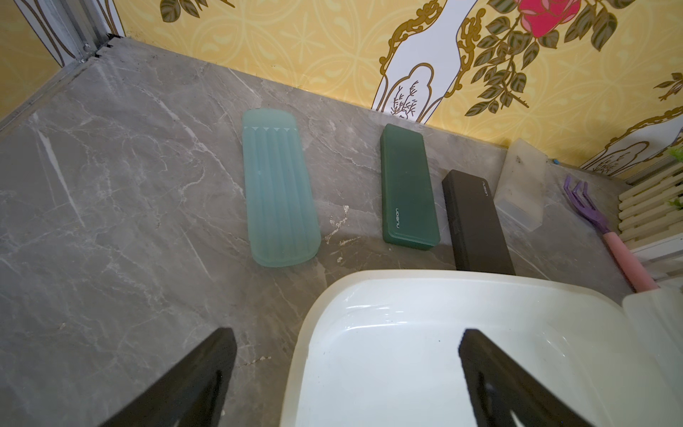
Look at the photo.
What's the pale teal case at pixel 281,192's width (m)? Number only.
0.080
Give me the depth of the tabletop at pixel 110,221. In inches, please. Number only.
9.1
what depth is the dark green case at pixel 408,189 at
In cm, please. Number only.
33.3
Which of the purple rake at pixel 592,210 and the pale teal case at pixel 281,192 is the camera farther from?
purple rake
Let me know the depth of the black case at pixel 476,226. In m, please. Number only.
0.332
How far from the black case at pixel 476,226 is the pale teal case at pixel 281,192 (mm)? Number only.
268
